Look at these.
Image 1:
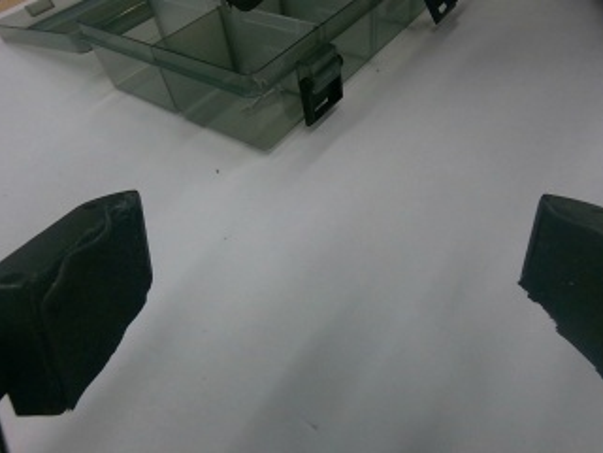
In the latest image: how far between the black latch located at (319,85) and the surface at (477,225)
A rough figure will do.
9cm
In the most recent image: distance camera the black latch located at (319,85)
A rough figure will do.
19cm
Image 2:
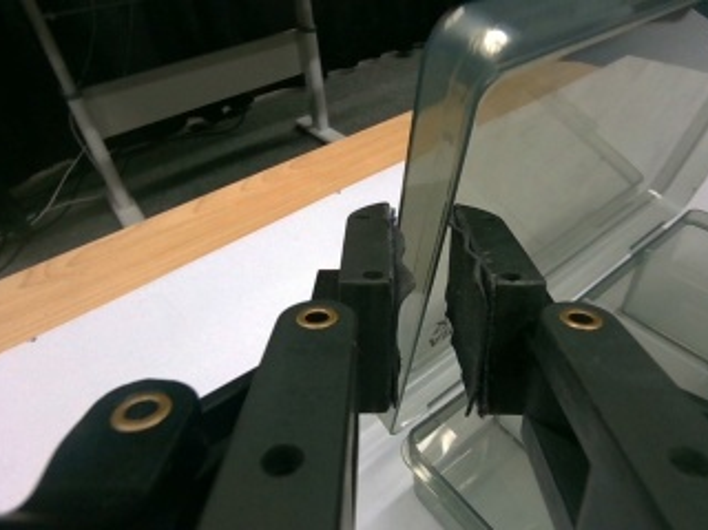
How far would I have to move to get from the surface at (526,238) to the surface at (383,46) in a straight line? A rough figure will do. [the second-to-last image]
15cm
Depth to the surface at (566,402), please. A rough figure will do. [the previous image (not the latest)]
12cm
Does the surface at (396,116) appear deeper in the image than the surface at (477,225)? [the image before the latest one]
Yes
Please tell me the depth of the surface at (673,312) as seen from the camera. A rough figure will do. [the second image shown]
21cm
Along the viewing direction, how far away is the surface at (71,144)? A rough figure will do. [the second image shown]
161cm
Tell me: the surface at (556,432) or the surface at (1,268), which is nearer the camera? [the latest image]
The surface at (556,432)
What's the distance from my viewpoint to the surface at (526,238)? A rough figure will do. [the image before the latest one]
15cm
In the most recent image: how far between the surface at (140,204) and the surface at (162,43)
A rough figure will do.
51cm
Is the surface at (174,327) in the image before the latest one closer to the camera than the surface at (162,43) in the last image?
Yes
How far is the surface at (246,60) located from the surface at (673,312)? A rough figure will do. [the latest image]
168cm
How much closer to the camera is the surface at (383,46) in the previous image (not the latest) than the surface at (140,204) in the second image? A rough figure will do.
137cm
